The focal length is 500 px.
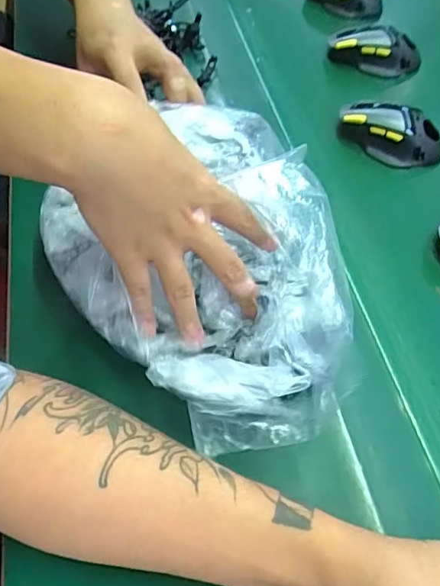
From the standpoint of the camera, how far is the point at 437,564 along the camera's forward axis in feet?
0.835

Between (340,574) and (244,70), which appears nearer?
(340,574)

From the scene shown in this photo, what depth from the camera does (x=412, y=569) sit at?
0.251 meters

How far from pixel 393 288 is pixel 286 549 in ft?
0.836

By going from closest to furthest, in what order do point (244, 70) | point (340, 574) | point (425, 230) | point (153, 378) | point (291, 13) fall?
point (340, 574) → point (153, 378) → point (425, 230) → point (244, 70) → point (291, 13)

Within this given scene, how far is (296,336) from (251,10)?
52.1 cm

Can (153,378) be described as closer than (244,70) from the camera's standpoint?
Yes

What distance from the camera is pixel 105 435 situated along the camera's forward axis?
0.990 ft

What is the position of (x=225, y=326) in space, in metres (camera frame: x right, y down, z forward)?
(0.004, 0.025, 0.378)

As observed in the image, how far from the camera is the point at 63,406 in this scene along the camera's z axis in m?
0.307

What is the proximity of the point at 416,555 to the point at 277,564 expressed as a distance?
0.074m

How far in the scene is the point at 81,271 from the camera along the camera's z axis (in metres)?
0.392

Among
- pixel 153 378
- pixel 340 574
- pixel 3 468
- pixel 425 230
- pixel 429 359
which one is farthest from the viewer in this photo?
pixel 425 230

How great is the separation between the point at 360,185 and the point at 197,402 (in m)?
0.302

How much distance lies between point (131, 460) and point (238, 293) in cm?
13.9

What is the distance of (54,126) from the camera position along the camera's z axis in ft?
0.842

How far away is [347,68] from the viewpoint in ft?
2.014

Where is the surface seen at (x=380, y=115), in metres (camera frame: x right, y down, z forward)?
(0.166, -0.183, 0.514)

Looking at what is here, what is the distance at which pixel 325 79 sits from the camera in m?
0.638

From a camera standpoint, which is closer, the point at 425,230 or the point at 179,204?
the point at 179,204

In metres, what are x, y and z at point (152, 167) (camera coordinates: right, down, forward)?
(-0.038, -0.071, 0.282)

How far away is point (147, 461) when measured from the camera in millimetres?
298

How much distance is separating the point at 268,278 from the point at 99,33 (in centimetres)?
27.1
